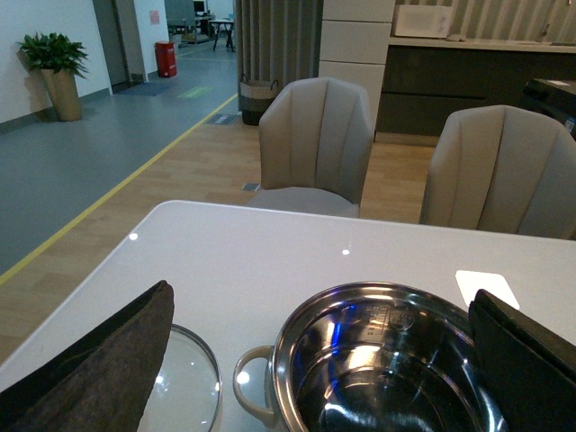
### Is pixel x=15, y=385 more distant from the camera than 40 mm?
Yes

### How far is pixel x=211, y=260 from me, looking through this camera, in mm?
703

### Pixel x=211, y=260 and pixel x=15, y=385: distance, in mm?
650

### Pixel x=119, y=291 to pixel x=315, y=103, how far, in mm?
1069

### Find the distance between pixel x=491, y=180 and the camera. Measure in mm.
1177

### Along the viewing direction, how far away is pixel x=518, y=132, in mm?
1103

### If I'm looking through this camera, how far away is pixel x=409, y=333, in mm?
409

